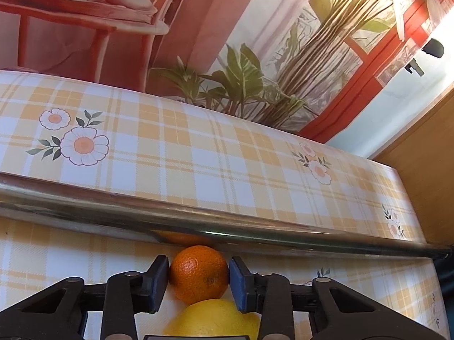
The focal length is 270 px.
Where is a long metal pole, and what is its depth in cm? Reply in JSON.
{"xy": [18, 197], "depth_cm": 12.8}
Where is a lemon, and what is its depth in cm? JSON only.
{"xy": [213, 317], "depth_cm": 11.8}
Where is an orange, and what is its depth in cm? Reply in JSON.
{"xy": [199, 270], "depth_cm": 14.7}
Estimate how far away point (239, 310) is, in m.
0.108
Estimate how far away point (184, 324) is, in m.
0.119
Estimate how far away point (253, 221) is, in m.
0.186
